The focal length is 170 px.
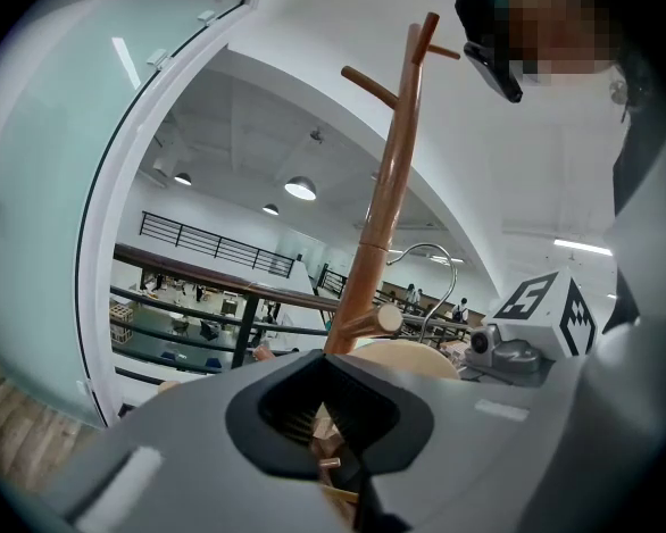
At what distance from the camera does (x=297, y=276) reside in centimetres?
609.0

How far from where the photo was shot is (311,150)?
3.334m

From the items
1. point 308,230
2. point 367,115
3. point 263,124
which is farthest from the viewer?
point 308,230

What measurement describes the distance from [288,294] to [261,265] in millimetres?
5579

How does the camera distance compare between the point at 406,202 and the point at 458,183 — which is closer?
the point at 458,183

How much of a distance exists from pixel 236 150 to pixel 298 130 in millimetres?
2280

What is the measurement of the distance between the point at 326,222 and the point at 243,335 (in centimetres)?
629.8

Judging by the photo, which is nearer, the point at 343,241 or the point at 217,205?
the point at 217,205

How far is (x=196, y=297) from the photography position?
5558 mm

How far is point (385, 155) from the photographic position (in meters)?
0.171

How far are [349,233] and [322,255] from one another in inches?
59.70

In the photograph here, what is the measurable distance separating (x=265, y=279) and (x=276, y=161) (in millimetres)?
3934

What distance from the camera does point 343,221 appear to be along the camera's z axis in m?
7.026

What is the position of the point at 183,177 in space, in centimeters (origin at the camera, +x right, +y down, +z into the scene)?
(-425.3, -260.1, 361.2)

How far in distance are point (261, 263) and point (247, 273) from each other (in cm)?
65.5

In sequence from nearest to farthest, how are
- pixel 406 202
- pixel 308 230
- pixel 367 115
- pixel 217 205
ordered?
pixel 367 115, pixel 406 202, pixel 217 205, pixel 308 230

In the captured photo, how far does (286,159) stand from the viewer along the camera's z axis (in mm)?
3906

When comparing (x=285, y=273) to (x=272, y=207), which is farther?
(x=285, y=273)

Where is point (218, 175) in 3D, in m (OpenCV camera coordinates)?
(-3.760, -3.072, 4.653)

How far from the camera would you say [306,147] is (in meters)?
3.255

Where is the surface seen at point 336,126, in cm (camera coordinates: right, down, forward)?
(4.2, -103.2, 106.7)

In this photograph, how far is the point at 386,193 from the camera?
0.168m

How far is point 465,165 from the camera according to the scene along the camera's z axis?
1.821m
